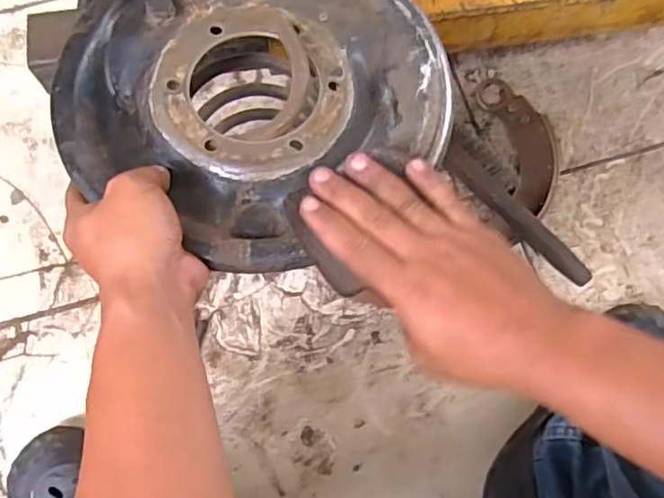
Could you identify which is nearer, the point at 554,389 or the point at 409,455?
the point at 554,389

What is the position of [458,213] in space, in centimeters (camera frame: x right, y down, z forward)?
(7.6, -2.2, 38.7)

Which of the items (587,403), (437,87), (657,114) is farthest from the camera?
(657,114)

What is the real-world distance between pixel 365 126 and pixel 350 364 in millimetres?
320

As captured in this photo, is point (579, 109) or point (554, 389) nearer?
point (554, 389)

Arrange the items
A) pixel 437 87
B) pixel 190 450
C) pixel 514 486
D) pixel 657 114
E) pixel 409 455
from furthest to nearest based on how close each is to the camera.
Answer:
pixel 657 114, pixel 409 455, pixel 514 486, pixel 437 87, pixel 190 450

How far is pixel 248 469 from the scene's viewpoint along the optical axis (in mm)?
651

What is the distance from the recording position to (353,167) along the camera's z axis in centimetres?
38.8

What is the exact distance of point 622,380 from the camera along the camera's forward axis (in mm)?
309

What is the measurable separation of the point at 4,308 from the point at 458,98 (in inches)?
22.96

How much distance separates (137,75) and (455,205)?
0.808 ft

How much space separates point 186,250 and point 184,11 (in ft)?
0.659

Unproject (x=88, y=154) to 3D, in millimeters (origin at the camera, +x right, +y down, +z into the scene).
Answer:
(-158, -61, 392)

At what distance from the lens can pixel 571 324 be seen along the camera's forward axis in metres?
0.330

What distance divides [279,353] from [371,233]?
1.142 feet

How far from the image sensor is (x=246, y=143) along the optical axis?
414 mm

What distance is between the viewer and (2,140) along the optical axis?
2.375ft

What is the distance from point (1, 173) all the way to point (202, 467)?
1.879 feet

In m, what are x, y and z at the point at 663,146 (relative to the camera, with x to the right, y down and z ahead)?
(0.390, -0.122, 0.771)

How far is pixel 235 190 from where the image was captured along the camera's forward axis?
1.349 ft

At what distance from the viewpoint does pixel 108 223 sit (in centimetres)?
34.3

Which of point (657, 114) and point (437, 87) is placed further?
point (657, 114)

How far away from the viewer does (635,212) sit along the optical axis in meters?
0.755
